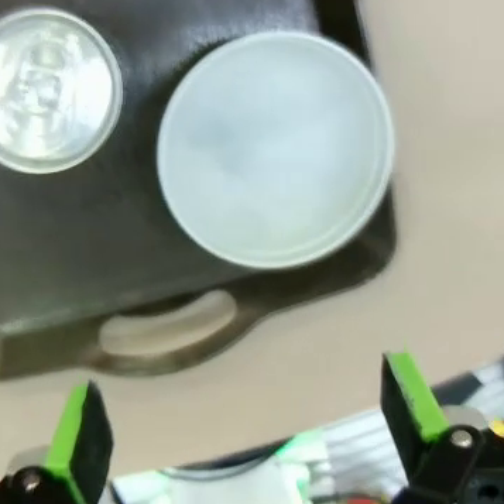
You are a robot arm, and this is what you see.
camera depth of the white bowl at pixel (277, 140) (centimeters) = 28.1
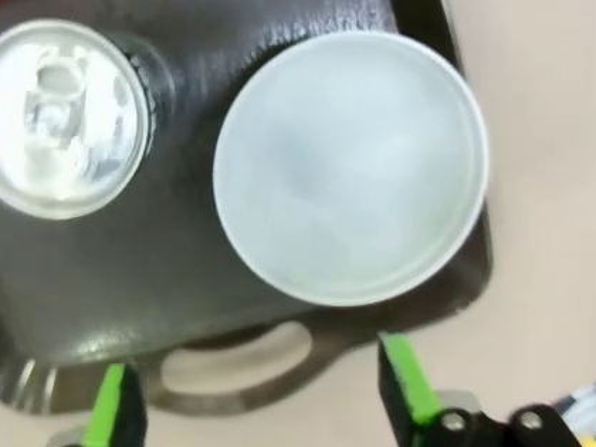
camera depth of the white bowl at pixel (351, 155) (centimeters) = 24.1
